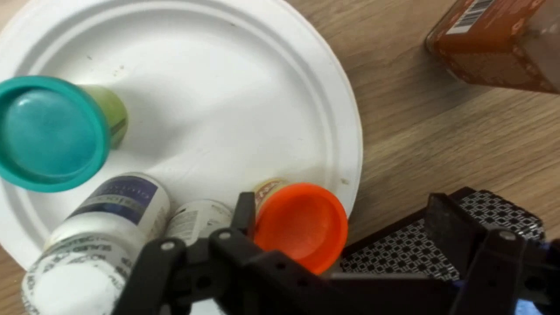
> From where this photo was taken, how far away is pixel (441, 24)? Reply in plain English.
19.6 centimeters.
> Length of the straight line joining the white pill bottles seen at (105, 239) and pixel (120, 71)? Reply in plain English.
roughly 9.8 centimeters
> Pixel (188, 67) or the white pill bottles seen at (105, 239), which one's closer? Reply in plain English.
The white pill bottles seen at (105, 239), I think.
